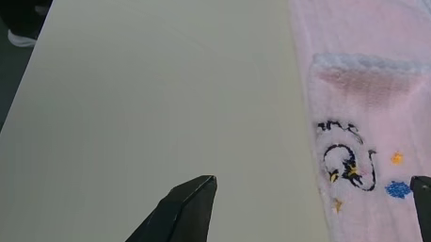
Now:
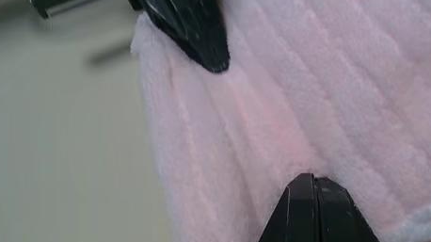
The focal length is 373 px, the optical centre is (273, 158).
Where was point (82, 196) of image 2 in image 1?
[226, 109]
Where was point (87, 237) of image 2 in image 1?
[230, 132]
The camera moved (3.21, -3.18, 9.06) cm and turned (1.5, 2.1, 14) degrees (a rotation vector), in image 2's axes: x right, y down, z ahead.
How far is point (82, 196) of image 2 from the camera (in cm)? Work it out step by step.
Same point in image 1: (226, 109)
Lens distortion: small
Without the rotation = (226, 109) rotated by (-1.5, -2.1, -14) degrees = (203, 133)
Parallax in x = 203 - 82 = 121 px
Pixels from centre = 203 - 273 = -70 px
Depth = (focal length · move right - pixels from centre · move ahead) / parallax = (373 · 3.21 - (-70) · 9.06) / 121 = (1197.33 - (-634.2)) / 121 = 1831.53 / 121 = 15.1 cm
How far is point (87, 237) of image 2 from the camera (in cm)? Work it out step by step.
Same point in image 1: (230, 132)
Lens distortion: small
Without the rotation = (230, 132) rotated by (-1.5, -2.1, -14) degrees = (212, 154)
Parallax in x = 212 - 87 = 125 px
Pixels from centre = 212 - 273 = -61 px
Depth = (focal length · move right - pixels from centre · move ahead) / parallax = (373 · 3.21 - (-61) · 9.06) / 125 = (1197.33 - (-552.66)) / 125 = 1749.99 / 125 = 14.0 cm
